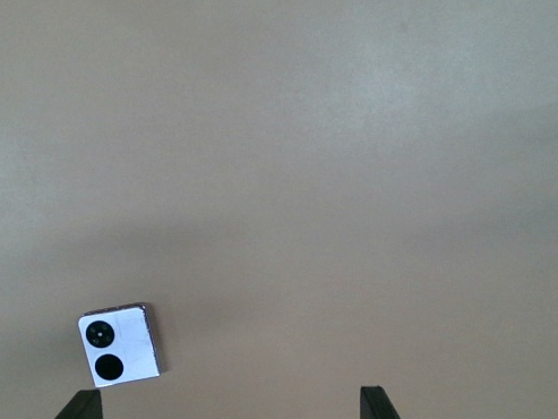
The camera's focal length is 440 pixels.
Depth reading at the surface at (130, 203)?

0.468 metres

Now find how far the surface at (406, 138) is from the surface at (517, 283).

0.211 metres

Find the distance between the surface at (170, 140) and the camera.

0.464 metres

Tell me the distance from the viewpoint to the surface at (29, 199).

0.461 metres

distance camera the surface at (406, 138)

0.477 metres

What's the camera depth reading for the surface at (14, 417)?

0.488 metres

